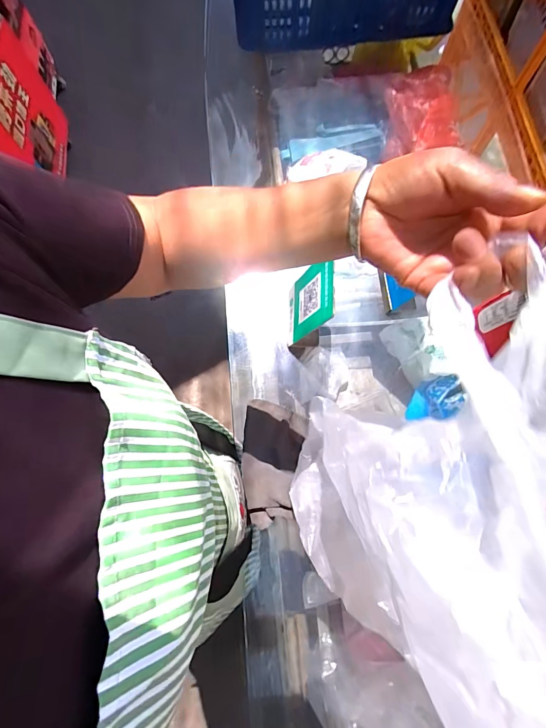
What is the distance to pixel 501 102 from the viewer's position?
0.875 metres

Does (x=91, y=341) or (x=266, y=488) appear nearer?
(x=91, y=341)

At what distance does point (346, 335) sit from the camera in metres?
0.762

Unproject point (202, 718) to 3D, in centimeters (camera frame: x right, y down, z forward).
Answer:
(-21.7, 109.6, 111.9)

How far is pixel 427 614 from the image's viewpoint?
6.83 inches

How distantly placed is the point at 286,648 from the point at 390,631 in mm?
955

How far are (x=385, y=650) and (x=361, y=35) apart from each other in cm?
136.7

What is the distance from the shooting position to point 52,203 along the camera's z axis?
22.6 cm

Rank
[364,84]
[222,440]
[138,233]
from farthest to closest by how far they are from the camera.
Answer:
[364,84] > [222,440] > [138,233]

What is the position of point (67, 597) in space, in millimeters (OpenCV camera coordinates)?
(-93, 106, 164)

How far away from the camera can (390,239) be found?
235 mm

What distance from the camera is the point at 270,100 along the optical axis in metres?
0.914

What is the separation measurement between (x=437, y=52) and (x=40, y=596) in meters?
1.376

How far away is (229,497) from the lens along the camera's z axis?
0.426 metres

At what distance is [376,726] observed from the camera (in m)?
0.540

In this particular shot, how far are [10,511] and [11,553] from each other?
16 mm

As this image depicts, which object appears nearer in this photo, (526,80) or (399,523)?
(399,523)

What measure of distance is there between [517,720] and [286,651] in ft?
3.981

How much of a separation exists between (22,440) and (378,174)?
0.803 feet

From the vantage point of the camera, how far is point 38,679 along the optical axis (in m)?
0.144

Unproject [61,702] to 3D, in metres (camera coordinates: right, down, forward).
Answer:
(-0.087, 0.140, 0.149)

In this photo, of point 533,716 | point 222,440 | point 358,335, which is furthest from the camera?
point 358,335
